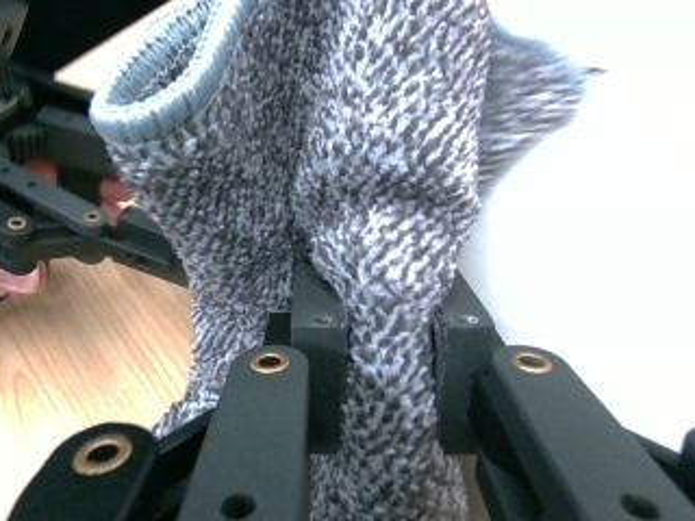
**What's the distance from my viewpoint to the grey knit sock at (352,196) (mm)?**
81

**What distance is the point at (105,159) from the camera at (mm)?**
197

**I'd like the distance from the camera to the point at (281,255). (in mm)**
95

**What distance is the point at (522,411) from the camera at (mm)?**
61

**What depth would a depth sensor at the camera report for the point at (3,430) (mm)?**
226

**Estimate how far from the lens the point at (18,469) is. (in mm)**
213

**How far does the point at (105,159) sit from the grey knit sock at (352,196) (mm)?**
158

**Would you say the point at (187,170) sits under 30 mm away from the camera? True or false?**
False

